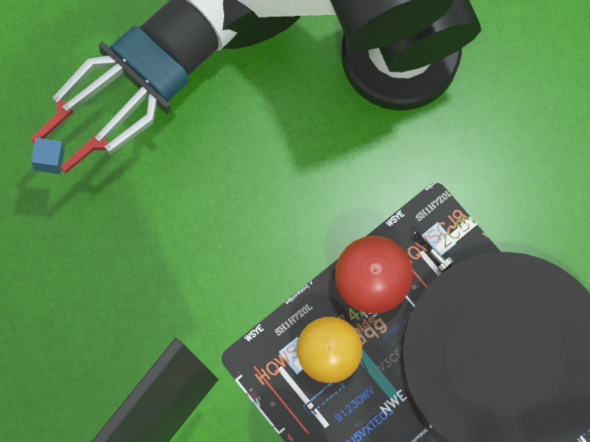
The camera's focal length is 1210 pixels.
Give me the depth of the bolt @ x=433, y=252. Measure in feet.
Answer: 4.4
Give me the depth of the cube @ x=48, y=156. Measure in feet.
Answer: 4.0
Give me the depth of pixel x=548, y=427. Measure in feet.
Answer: 4.2
